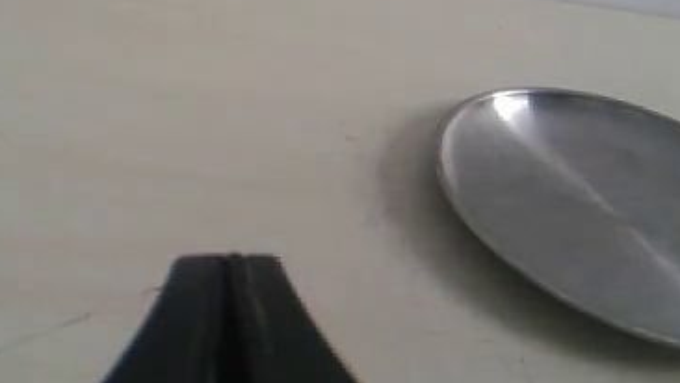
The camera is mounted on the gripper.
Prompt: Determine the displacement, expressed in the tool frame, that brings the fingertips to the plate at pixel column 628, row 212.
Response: Right 0.211 metres, then down 0.164 metres, then forward 0.327 metres

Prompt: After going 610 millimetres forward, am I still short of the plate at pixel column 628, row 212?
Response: No

